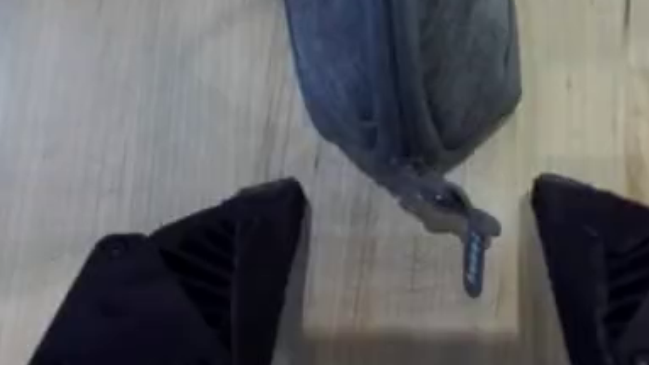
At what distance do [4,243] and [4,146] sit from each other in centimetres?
3.3

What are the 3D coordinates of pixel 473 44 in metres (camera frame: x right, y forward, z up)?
(0.041, 0.166, 0.038)

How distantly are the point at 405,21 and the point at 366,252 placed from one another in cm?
9.8

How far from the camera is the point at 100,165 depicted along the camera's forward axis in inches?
9.06

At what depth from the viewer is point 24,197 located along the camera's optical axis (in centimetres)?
23.0

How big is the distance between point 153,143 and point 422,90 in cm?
11.1

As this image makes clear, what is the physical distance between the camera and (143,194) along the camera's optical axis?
0.228m

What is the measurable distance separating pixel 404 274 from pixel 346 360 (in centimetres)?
3.5

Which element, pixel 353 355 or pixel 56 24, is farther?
pixel 56 24

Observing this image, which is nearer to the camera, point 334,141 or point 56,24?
point 334,141

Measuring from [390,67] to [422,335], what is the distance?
10.5 cm

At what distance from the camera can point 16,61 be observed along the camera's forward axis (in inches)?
9.31

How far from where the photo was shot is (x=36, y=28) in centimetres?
23.8

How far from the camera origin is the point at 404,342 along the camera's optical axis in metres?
0.217

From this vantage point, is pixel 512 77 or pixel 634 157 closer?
pixel 512 77

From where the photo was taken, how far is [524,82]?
226mm

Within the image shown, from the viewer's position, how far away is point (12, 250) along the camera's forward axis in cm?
22.8

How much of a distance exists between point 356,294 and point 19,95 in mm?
138

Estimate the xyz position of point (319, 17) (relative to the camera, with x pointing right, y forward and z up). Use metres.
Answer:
(-0.001, 0.178, 0.047)

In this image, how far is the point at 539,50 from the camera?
227mm

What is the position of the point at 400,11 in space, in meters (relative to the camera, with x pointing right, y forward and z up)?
(0.018, 0.145, 0.041)
